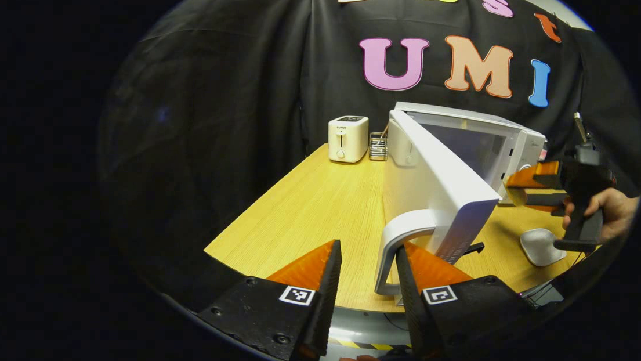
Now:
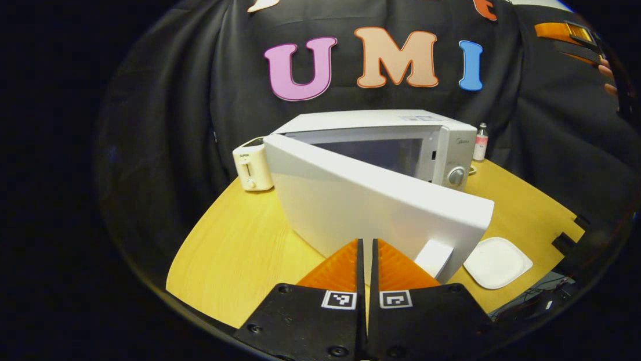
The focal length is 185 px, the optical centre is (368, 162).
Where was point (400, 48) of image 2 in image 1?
[483, 59]
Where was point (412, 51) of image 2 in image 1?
[492, 63]
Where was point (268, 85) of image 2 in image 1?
[361, 71]
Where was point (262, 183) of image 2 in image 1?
[351, 155]
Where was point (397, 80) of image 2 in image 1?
[478, 87]
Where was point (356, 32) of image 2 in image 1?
[446, 38]
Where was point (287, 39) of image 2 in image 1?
[382, 33]
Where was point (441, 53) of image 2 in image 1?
[515, 69]
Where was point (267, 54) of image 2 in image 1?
[362, 43]
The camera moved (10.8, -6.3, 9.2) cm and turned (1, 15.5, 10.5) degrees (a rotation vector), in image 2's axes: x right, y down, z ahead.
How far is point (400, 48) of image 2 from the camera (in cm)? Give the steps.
Same point in image 1: (483, 59)
Lens distortion: too large to triangulate
Depth ≈ 62.1 cm
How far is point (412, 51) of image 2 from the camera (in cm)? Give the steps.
Same point in image 1: (492, 63)
Lens distortion: too large to triangulate
Depth ≈ 62.3 cm
